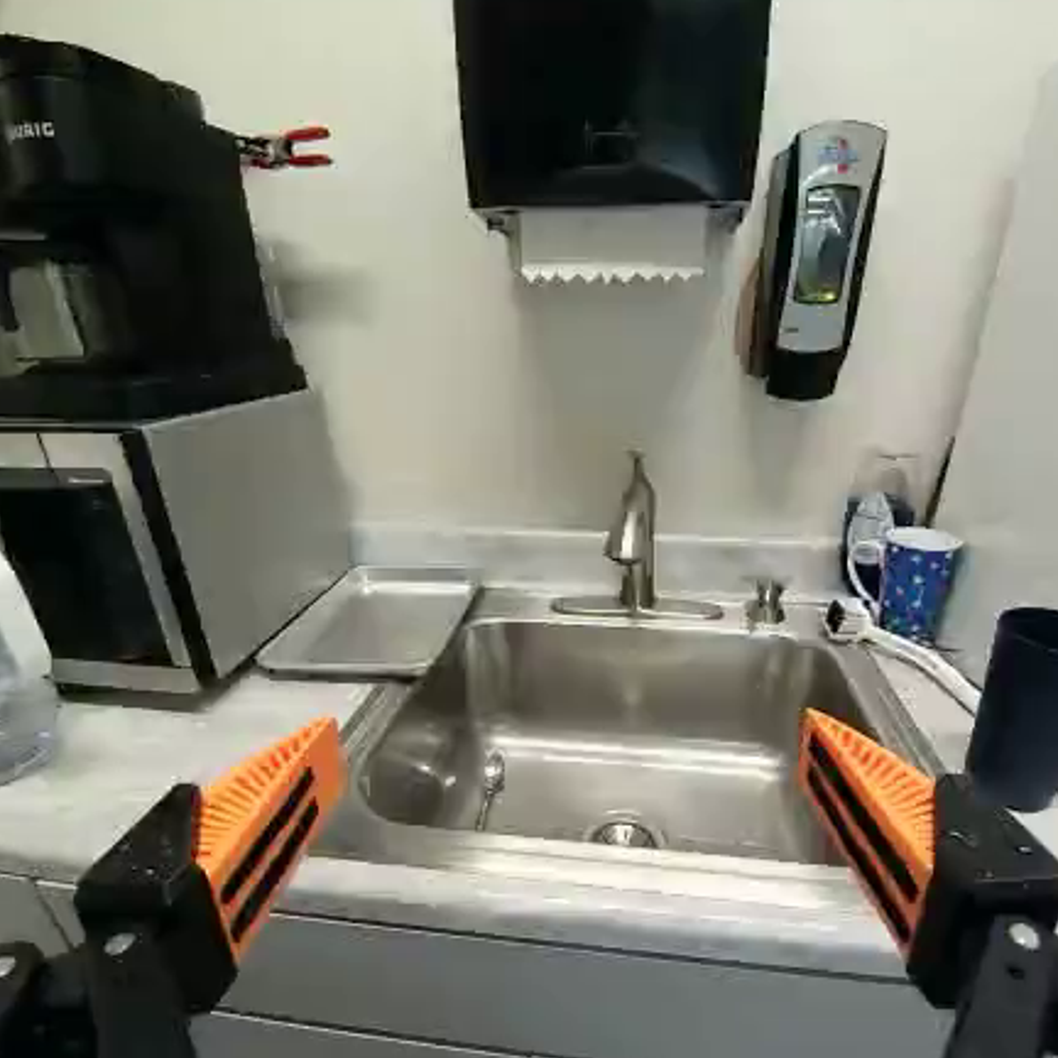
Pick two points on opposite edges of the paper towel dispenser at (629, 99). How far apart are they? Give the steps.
True size: about 28.6 cm
Opposite edges: (461, 99), (762, 99)
Size in the image = 762 - 461 = 301 px
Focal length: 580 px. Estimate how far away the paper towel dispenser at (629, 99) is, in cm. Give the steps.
Depth = focal length * true size / size in the image = 580 * 28.6 / 301 = 55.1 cm
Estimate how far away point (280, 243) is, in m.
0.826
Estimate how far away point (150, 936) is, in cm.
10.4
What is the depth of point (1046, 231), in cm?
60.3
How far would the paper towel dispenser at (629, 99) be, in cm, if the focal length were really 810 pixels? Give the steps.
Depth = focal length * true size / size in the image = 810 * 28.6 / 301 = 77.0 cm
